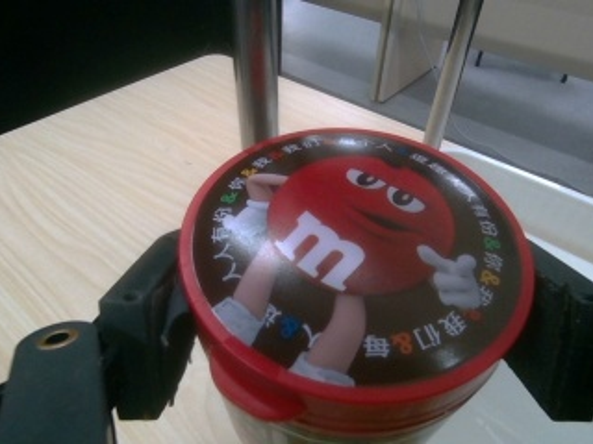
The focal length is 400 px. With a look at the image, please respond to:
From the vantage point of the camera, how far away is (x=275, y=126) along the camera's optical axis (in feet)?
0.359

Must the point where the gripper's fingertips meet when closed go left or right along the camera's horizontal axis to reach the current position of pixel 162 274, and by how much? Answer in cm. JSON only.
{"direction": "left", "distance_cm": 3.5}

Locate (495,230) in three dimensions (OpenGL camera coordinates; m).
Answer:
(0.040, -0.002, -0.080)

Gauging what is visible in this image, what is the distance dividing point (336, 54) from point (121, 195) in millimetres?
1903

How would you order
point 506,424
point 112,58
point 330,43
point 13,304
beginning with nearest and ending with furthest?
point 506,424, point 13,304, point 112,58, point 330,43

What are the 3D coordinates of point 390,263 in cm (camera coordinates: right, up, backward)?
(1.7, -0.8, -7.2)

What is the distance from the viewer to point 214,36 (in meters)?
0.779

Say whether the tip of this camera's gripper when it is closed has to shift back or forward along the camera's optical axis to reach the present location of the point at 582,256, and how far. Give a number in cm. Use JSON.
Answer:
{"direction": "forward", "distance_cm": 16.5}

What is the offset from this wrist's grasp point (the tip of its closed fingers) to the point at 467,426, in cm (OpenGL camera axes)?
(8.4, -10.6, -10.6)

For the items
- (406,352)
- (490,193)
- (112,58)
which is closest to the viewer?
(406,352)

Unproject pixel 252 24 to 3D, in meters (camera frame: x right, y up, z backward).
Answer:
(-0.011, 0.050, -0.101)

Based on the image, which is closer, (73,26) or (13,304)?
(13,304)

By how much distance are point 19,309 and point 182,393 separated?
0.430 feet

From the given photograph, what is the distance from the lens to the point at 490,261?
7.5 cm

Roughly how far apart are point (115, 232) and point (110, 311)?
10.94 inches

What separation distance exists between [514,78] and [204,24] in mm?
1859

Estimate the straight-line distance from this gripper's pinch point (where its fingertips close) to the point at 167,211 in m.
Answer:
0.253

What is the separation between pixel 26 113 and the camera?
1.911 ft

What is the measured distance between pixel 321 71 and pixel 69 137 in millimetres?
1667

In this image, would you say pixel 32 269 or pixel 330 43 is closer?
pixel 32 269

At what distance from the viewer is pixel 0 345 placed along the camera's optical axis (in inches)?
9.90

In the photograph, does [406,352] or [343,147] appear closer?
[406,352]

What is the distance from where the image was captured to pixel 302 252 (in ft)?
0.242

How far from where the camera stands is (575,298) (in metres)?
0.068

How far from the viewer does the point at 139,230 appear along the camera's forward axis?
321 mm

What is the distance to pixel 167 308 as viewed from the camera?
0.076 metres
